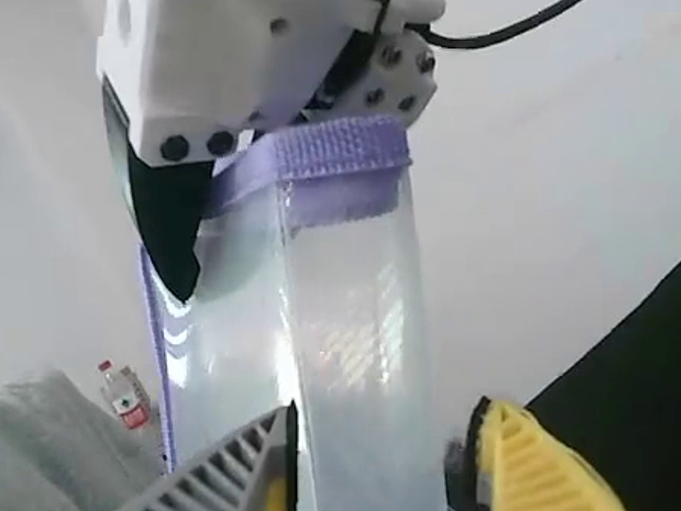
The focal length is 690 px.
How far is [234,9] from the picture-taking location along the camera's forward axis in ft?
0.57

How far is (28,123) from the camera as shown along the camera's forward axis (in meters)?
1.43

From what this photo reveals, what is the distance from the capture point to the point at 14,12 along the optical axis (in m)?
1.37

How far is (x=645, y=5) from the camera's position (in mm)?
635

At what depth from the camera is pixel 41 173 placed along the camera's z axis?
1.46 meters

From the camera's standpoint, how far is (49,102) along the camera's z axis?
1420 mm

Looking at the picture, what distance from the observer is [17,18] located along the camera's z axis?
1.37 meters

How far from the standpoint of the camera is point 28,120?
4.688 feet
